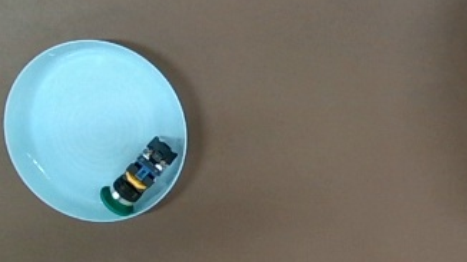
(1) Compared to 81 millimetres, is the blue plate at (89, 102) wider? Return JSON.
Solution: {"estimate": true}
